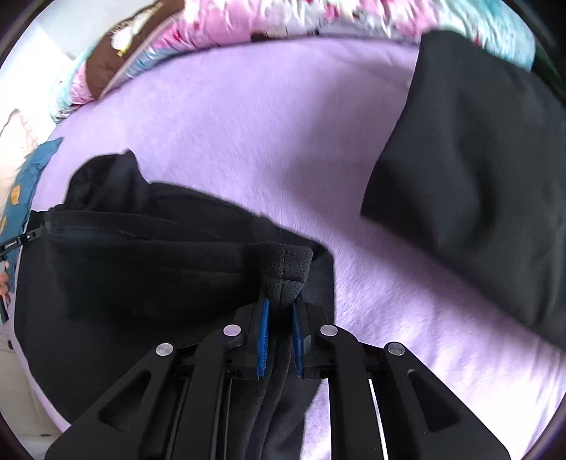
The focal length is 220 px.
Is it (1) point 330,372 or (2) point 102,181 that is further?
(2) point 102,181

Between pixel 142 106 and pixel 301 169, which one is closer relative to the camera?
pixel 301 169

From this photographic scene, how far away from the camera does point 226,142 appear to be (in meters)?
0.22

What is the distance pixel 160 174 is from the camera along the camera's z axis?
23.5 centimetres

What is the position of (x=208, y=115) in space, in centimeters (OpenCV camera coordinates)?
(-9.6, -16.5, 25.2)

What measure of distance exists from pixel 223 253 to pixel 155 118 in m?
0.33

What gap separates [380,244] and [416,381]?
0.398 ft

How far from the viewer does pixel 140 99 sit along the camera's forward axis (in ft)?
1.14

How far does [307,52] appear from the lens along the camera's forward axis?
0.28m

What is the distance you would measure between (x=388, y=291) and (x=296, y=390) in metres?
0.10

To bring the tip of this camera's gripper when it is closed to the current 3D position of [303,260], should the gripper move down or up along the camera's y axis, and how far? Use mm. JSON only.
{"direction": "up", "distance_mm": 25}

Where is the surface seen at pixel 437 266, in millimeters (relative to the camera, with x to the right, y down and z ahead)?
(126, 23, 140)

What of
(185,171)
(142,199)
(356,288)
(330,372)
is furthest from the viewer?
(185,171)

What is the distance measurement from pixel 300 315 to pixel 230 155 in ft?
0.61

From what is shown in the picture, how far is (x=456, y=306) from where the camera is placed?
0.411ft

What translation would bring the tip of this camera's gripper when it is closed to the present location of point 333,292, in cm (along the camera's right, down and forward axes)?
(3.7, 0.1, 1.7)

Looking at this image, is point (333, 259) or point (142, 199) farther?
point (142, 199)

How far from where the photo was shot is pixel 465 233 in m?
0.09

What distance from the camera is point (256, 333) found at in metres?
0.08

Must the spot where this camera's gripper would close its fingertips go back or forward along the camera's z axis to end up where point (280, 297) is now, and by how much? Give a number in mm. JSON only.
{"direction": "back", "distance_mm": 27}

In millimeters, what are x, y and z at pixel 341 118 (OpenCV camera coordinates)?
(67, -129, 203)

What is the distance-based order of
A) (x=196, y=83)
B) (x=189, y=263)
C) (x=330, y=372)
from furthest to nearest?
(x=196, y=83), (x=189, y=263), (x=330, y=372)

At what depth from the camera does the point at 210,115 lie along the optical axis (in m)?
0.25

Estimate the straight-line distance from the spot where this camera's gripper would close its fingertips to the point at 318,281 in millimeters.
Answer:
27

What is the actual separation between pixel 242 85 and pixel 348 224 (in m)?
0.26

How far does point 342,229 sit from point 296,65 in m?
0.28

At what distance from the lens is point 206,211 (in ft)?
0.54
